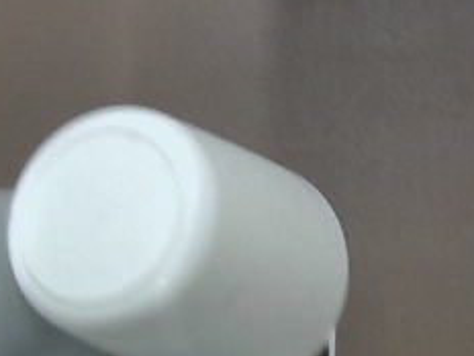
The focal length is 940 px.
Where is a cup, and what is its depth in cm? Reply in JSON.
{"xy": [168, 244], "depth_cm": 22.4}
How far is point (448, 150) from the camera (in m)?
0.387
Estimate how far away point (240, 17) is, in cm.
40.8
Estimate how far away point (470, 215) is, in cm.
38.0
